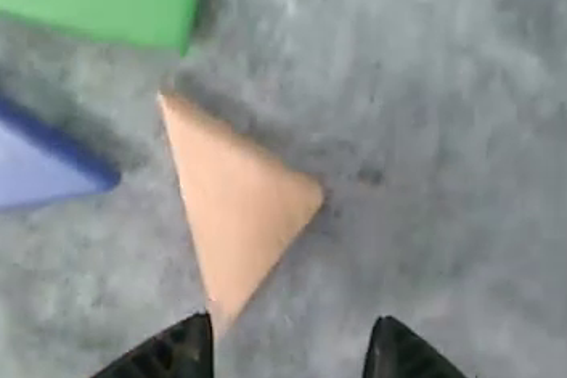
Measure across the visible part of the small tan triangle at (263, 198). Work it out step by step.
Physical span ~ 2.4 cm
Opposite edges: (187, 217), (320, 185)
Span in pixels = sqrt((320 - 187)**2 + (217 - 185)**2) = 137 px
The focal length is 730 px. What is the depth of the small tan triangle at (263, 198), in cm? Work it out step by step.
Depth = focal length * physical span / span in pixels = 730 * 2.4 / 137 = 12.8 cm
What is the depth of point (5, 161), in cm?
12.6
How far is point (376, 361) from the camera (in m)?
0.12
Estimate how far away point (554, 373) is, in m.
0.15
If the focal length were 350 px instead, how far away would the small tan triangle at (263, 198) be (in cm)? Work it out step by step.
Depth = focal length * physical span / span in pixels = 350 * 2.4 / 137 = 6.1 cm
